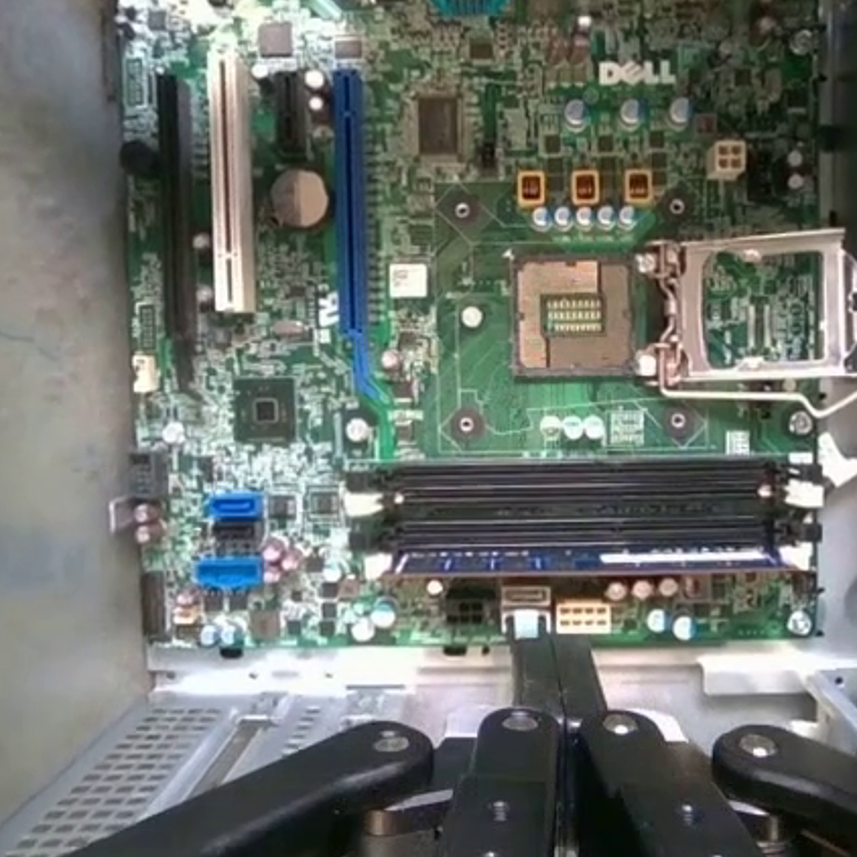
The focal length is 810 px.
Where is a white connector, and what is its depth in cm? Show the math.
Position in the image: (230, 74)
Edge pixels: (228, 53), (235, 311)
Size in the image = √((235 − 228)² + (311 − 53)²) = 258 px
Real size ≈ 8.6 cm
Distance from the camera = focal length × real size ÷ size in the image = 810 × 8.6 ÷ 258 = 27.0 cm
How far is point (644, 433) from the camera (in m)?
0.286
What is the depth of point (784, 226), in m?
0.280
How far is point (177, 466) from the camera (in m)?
0.290
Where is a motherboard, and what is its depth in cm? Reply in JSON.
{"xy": [405, 189], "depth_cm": 28.3}
